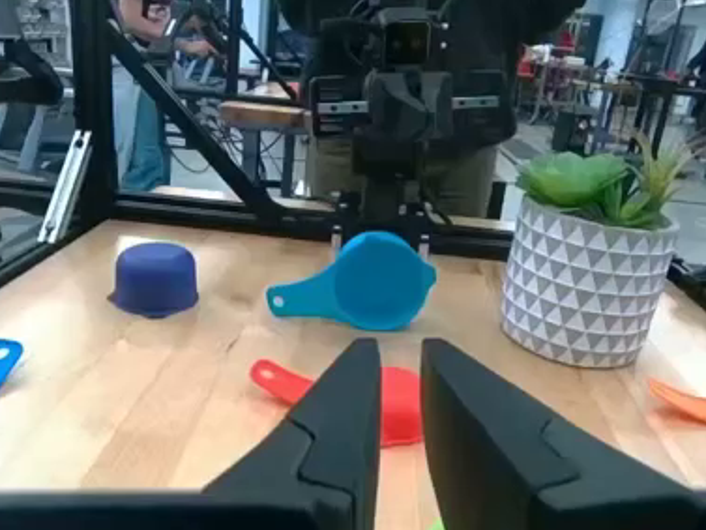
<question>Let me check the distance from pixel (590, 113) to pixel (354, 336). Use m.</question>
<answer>4.606</answer>
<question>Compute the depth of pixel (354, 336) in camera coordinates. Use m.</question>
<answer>0.532</answer>
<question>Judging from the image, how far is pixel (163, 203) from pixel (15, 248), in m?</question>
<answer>0.196</answer>
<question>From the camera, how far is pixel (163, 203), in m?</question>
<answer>0.796</answer>
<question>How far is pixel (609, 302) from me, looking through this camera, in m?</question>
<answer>0.490</answer>
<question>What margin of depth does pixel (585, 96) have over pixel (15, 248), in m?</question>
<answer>3.927</answer>
